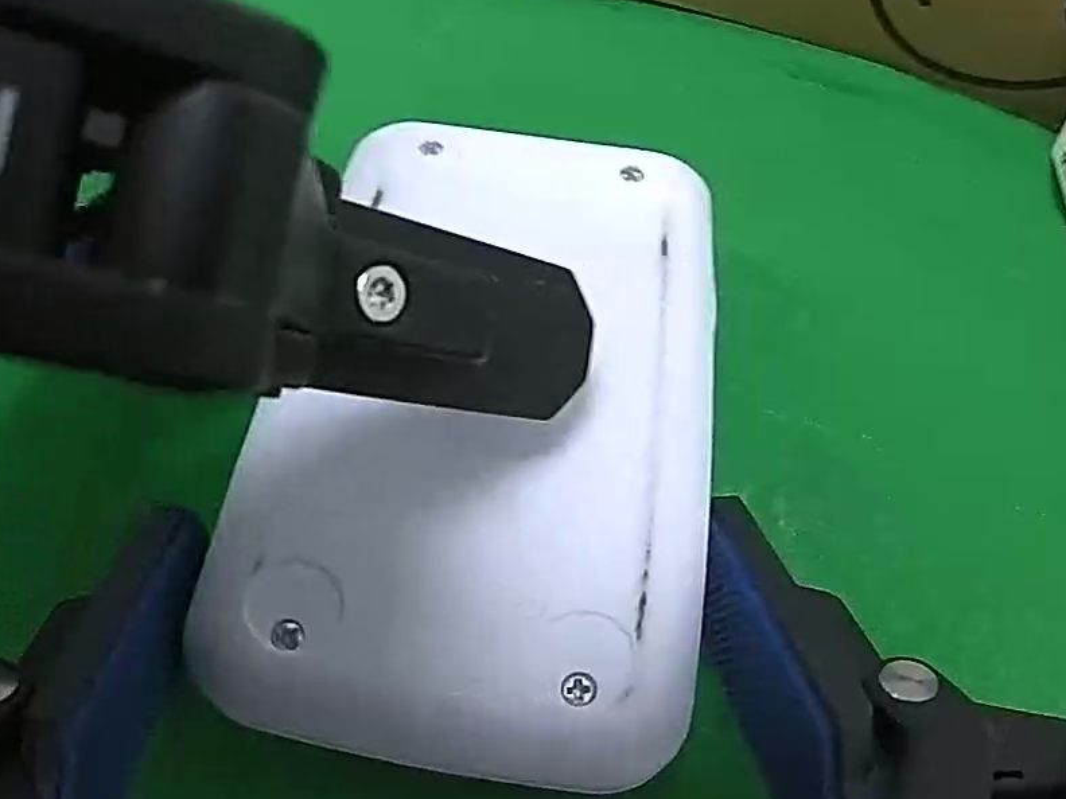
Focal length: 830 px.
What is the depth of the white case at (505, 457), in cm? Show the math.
Actual size ≈ 6.4 cm
Endpoints: (251, 422), (711, 486)
Size in pixels = √((711 - 251)² + (486 - 422)²) = 464 px
Distance = focal length · actual size / size in pixels = 830 · 6.4 / 464 = 11.4 cm
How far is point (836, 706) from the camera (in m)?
0.069
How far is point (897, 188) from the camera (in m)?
0.169
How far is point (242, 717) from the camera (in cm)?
9.7
